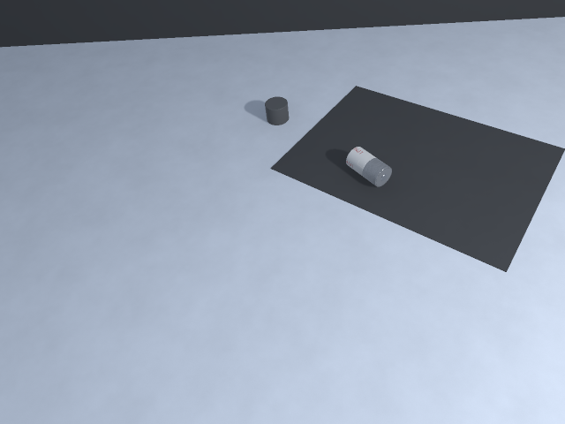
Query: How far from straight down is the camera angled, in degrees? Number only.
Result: 43
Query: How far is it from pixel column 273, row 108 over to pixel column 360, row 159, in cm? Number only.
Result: 19
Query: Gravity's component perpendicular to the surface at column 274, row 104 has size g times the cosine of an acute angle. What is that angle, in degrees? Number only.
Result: 1
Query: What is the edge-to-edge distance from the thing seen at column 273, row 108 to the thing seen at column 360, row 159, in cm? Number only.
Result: 16
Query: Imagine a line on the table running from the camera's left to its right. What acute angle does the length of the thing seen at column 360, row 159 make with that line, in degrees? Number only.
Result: 53
